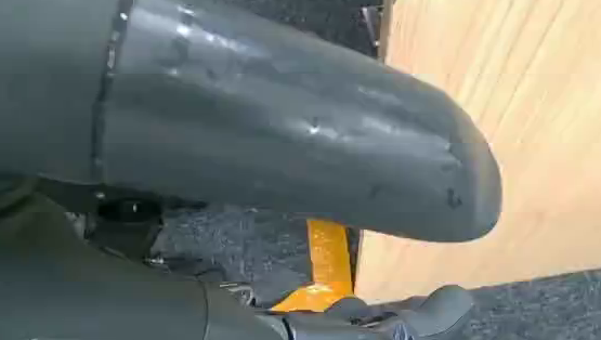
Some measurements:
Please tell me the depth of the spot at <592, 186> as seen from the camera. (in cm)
41.3
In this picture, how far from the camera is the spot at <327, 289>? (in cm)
72.7
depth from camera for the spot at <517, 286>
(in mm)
696
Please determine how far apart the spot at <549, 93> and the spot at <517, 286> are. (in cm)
51.1
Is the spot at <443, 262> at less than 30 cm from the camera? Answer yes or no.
No.
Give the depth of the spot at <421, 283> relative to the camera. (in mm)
636
